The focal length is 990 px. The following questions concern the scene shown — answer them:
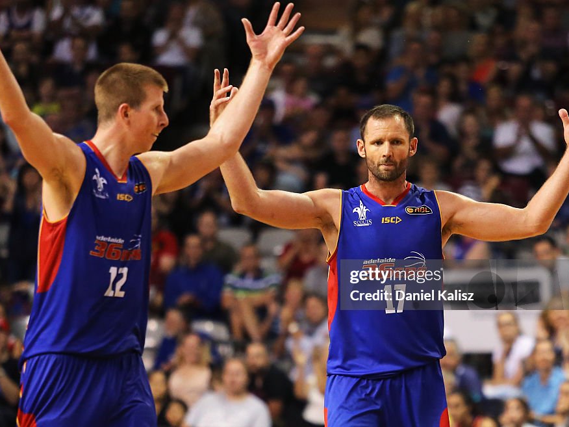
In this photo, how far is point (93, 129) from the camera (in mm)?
15762

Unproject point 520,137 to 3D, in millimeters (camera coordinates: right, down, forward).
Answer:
(3492, -1124, 14627)

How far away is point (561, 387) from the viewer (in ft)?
35.5

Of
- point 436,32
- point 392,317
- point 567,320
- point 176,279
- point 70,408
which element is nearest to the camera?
point 70,408

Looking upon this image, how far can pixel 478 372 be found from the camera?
1151 cm

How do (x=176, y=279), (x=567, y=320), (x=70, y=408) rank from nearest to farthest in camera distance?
(x=70, y=408)
(x=567, y=320)
(x=176, y=279)

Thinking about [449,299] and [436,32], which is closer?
[449,299]

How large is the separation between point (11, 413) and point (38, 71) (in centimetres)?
730

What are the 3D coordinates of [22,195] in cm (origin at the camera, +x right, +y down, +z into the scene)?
(-393, -27, 1476)

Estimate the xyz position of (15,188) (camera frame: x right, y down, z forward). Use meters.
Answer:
(-4.07, -0.37, 14.88)

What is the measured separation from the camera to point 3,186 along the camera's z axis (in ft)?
49.8

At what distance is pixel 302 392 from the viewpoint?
11870 mm

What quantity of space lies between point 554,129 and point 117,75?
10210 millimetres

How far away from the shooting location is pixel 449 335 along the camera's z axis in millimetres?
11706

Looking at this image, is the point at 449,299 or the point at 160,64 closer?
the point at 449,299

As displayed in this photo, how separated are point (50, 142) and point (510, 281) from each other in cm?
799

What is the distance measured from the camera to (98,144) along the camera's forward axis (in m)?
5.91

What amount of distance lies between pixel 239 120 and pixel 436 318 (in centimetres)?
193

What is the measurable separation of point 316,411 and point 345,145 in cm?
477

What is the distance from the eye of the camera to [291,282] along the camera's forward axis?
1313 cm

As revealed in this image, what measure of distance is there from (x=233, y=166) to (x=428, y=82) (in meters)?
10.00

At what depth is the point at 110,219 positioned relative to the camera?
5.71 m

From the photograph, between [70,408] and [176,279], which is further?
[176,279]
